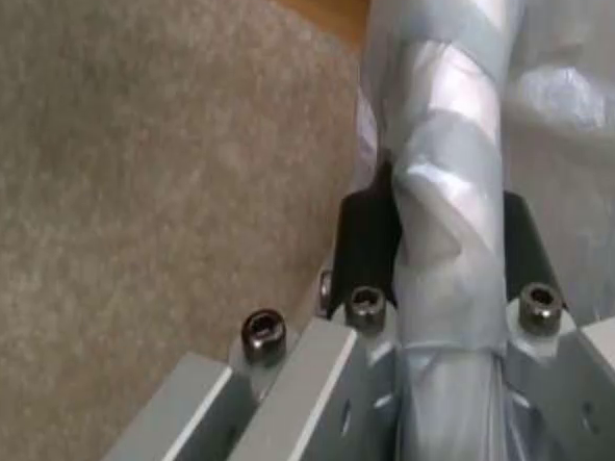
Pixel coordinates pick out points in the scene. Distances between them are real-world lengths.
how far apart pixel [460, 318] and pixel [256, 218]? 28.9 cm
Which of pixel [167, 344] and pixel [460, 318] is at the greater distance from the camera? pixel [167, 344]
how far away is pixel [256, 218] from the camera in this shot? 37.2 cm
